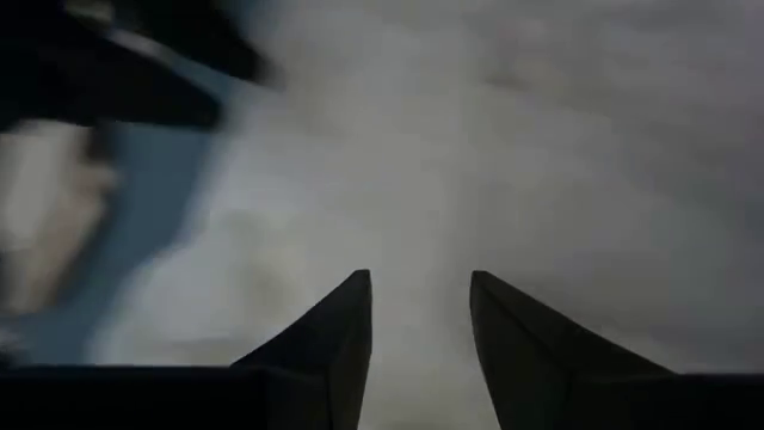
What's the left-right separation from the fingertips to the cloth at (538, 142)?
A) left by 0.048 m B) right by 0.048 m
B
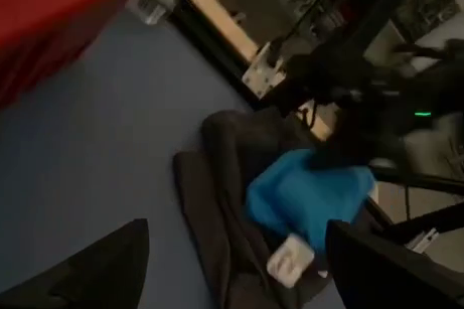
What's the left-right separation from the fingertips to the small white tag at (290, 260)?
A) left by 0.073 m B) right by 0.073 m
B
